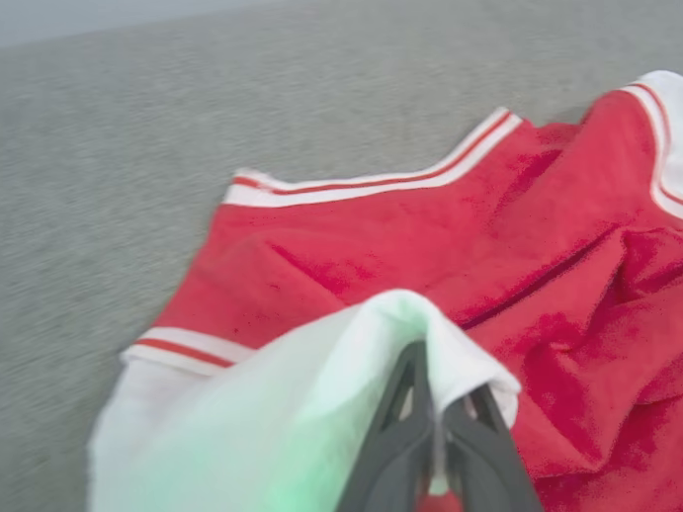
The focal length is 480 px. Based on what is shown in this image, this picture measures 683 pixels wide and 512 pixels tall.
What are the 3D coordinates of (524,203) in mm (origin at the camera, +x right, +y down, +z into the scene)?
(95, -29, 245)

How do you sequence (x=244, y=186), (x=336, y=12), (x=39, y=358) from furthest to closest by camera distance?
(x=336, y=12) > (x=244, y=186) > (x=39, y=358)

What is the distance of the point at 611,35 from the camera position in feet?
1.31

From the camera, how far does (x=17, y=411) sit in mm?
192

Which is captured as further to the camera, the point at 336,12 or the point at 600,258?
the point at 336,12

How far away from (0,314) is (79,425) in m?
0.06

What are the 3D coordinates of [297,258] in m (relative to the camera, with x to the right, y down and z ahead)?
(-0.019, 0.002, 0.222)

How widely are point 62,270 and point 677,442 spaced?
274 mm

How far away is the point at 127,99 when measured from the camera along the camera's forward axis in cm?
28.2

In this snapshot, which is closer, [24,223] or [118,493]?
[118,493]

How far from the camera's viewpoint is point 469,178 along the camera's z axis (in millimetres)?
267

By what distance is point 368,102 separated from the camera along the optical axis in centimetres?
30.3

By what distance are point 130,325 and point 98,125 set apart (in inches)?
4.45

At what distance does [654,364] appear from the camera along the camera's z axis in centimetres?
18.4

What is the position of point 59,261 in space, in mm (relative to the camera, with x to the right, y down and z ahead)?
(-114, 3, 225)

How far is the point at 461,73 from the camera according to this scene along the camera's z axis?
33.2 centimetres

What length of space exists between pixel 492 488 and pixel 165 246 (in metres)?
0.20

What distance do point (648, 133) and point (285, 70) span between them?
0.701ft

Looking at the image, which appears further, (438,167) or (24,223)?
(438,167)

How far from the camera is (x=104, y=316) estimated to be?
0.701 feet

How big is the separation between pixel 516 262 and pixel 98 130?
0.21m

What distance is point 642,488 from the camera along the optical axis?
17.3 cm

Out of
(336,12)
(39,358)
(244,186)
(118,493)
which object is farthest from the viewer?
(336,12)
